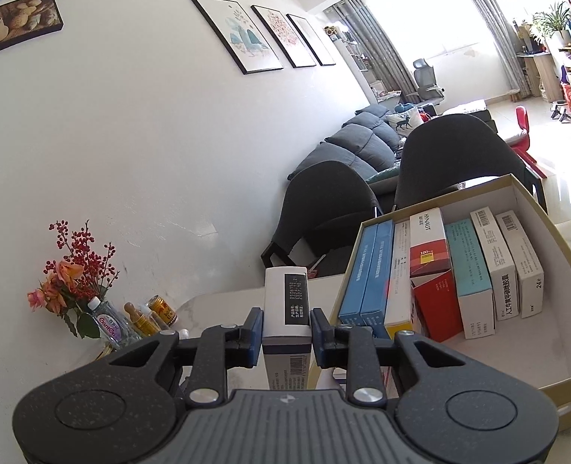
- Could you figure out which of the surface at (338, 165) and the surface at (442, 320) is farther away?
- The surface at (338, 165).
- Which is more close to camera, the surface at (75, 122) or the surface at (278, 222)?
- The surface at (75, 122).
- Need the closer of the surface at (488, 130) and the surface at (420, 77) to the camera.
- The surface at (488, 130).
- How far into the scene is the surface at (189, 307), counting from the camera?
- 78 cm.
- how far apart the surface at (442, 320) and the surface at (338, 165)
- 90 cm.
